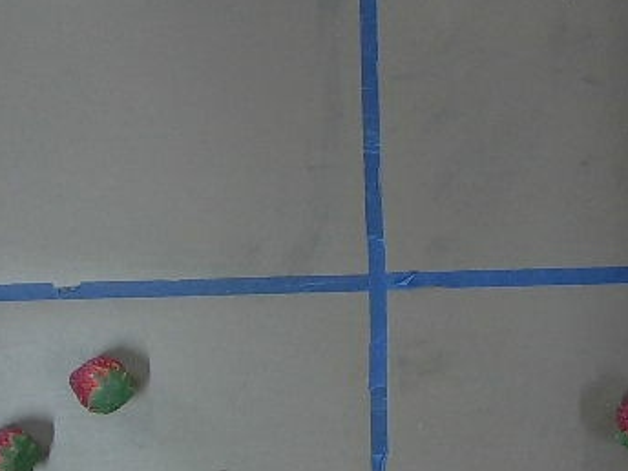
Is the small red green-capped strawberry at 101,382 more than 70 mm wide, edge to edge? True or false?
false

